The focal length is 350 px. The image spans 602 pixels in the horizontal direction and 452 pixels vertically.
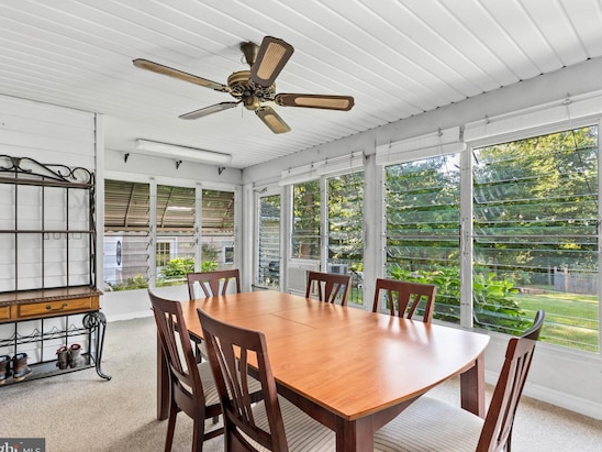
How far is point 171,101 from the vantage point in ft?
10.9

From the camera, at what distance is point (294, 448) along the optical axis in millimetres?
1301

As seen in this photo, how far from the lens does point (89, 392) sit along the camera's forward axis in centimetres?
293

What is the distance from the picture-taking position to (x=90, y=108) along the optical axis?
3.54 meters

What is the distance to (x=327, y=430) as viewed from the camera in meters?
1.40

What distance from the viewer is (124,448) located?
7.00 ft

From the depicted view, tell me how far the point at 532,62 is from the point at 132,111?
3.58 m

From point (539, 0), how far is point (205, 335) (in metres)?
2.38

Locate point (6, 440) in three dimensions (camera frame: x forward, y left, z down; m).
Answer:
(2.28, 1.84, 1.35)

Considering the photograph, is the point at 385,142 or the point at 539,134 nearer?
the point at 539,134

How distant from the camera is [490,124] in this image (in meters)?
2.91

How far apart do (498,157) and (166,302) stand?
2.86 metres

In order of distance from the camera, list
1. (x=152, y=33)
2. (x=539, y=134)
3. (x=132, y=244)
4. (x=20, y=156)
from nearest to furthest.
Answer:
(x=152, y=33)
(x=539, y=134)
(x=20, y=156)
(x=132, y=244)

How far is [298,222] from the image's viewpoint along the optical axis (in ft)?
17.5

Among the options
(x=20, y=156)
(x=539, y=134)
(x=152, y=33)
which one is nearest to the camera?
(x=152, y=33)

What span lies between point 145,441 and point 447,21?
10.3 feet

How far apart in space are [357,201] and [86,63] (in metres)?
2.91

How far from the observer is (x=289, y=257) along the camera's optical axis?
214 inches

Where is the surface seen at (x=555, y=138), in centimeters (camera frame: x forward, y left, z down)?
(264, -202, -69)

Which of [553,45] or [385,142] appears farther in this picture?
[385,142]

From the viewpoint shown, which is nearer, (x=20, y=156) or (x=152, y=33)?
(x=152, y=33)

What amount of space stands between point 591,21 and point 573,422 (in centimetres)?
257

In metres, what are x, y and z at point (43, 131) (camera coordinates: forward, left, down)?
(3.43, 2.42, -0.89)
